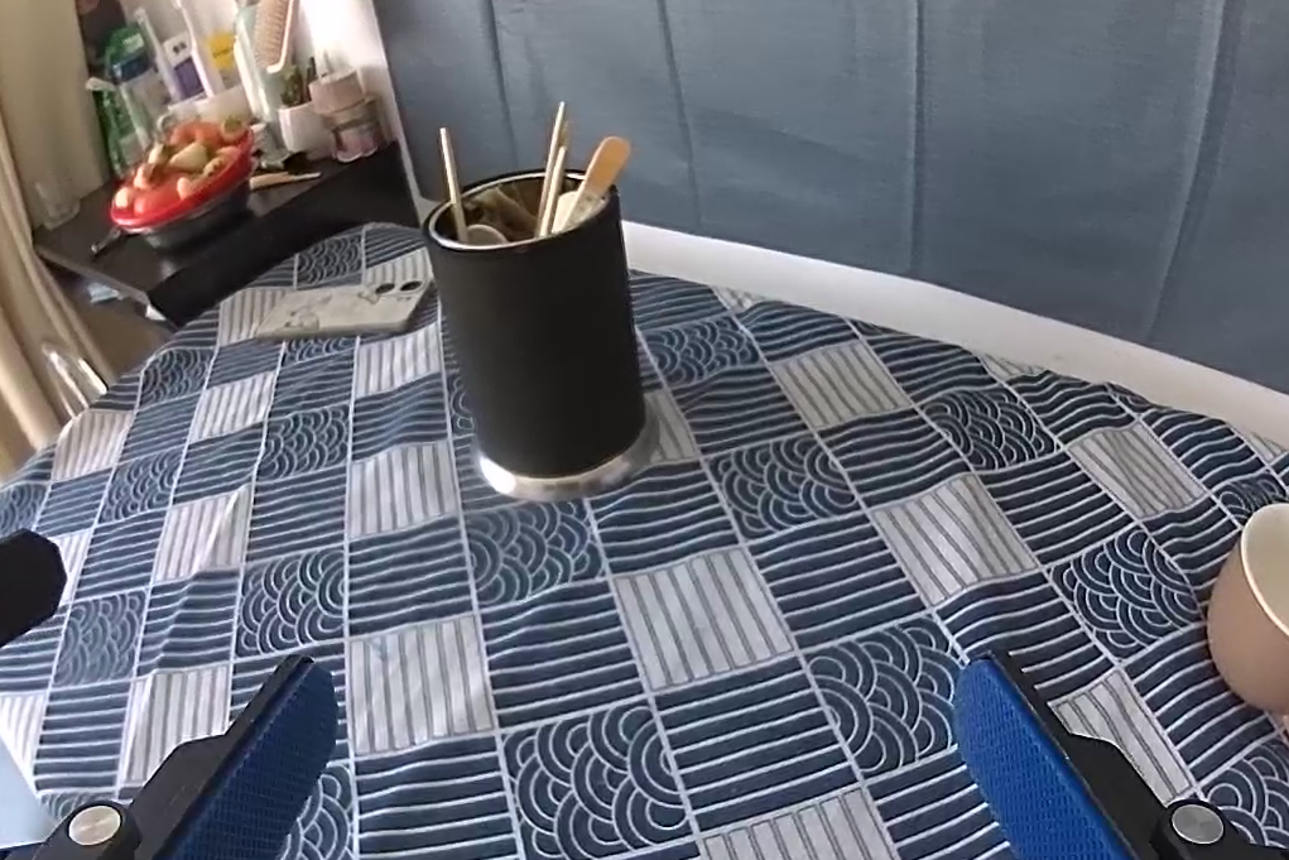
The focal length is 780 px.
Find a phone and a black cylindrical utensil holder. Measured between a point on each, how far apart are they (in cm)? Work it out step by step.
Phone: pixel (349, 315), depth: about 64.4 cm
Black cylindrical utensil holder: pixel (544, 350), depth: about 40.0 cm
Difference across the image: about 21.4 cm
Depth difference = 64.4 - 40.0 = 24.4 cm
Total distance = sqrt(difference across the image^2 + depth difference^2) = sqrt(21.4^2 + 24.4^2) = 32.5 cm
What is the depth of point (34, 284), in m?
0.93
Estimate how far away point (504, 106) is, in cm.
71.2
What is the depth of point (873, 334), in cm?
54.7
